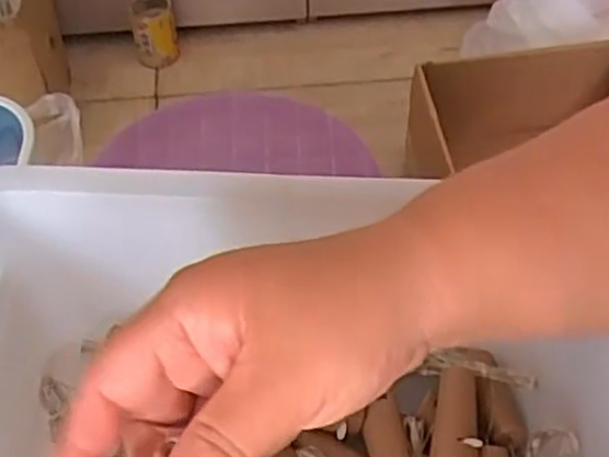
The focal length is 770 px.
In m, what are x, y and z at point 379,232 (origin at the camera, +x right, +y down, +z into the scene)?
(0.025, 0.001, 0.258)

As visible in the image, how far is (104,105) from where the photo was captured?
1168 mm

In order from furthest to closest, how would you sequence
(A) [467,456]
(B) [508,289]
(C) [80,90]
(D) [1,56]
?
(C) [80,90]
(D) [1,56]
(A) [467,456]
(B) [508,289]

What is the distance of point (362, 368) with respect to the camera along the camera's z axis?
233 mm

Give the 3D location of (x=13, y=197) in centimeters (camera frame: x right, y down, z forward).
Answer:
(-12.4, -1.3, 32.5)

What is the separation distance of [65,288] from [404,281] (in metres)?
0.20

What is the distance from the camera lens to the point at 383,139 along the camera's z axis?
3.662 feet

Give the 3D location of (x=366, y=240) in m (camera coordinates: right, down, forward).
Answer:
(0.020, 0.004, 0.254)

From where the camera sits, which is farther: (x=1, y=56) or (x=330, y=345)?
(x=1, y=56)

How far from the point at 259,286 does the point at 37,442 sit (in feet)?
0.67

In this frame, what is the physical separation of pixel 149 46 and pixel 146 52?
1.9cm

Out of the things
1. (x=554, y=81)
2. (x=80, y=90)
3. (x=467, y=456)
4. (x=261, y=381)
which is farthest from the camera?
(x=80, y=90)

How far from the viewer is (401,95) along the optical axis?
117.7 cm

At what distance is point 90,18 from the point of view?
1.18 metres

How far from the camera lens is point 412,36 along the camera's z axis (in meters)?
1.23

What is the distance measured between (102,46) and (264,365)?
107.2 centimetres

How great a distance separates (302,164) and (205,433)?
520mm

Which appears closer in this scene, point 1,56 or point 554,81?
point 1,56

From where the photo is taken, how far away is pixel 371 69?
1209 millimetres

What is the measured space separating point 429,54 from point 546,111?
0.25 m

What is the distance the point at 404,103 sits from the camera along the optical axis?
1.16 m

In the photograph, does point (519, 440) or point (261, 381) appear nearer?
point (261, 381)

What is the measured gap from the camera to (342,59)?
3.979ft
